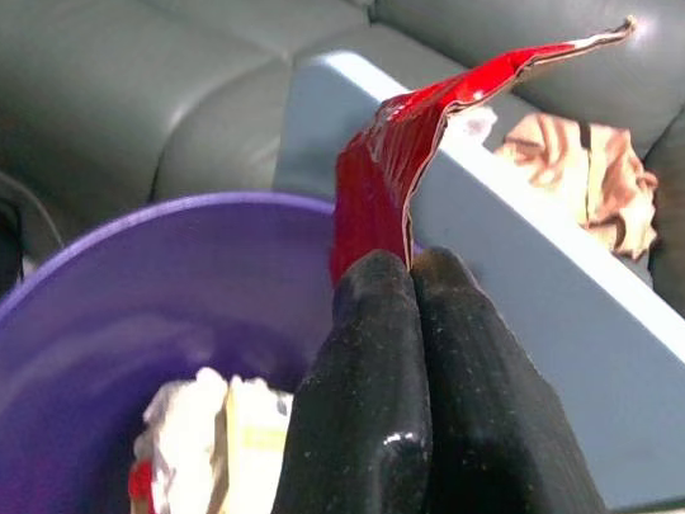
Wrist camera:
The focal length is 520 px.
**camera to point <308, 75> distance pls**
354mm

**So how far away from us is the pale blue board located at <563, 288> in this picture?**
304mm

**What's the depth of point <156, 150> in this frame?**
577mm

